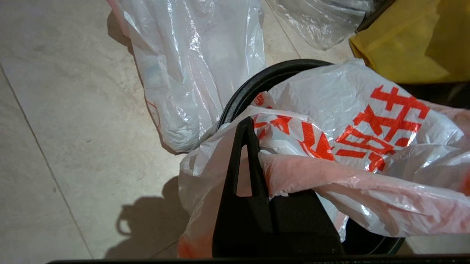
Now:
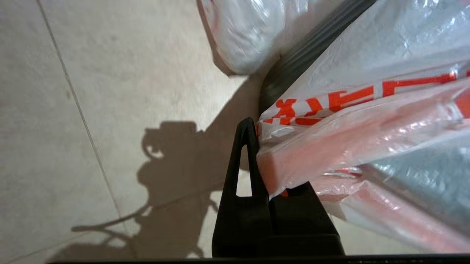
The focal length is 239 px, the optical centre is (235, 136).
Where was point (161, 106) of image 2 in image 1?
[129, 184]
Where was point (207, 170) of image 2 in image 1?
[173, 227]
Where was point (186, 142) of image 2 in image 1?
[153, 207]
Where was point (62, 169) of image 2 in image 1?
[51, 252]
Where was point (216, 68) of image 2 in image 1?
[166, 150]
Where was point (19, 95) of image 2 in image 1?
[13, 198]
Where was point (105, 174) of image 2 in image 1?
[89, 248]
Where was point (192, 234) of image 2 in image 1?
out of view
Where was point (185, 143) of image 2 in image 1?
[152, 209]
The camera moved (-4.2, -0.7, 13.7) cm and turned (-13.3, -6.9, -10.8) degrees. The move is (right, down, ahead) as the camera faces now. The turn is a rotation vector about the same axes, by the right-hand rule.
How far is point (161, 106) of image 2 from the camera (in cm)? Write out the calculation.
In image 1: (129, 184)
Lens distortion: small
Corrected for the turn = (129, 184) rotated by (13.3, 6.9, 10.8) degrees = (161, 110)
Shift in y = 110 - 106 = 4 px, too small to triangulate
Depth ≈ 35.2 cm
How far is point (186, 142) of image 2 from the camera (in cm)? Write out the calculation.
In image 1: (153, 207)
Lens distortion: small
Corrected for the turn = (153, 207) rotated by (13.3, 6.9, 10.8) degrees = (180, 136)
Shift in x = 180 - 186 = -6 px, too small to triangulate
Depth ≈ 36.0 cm
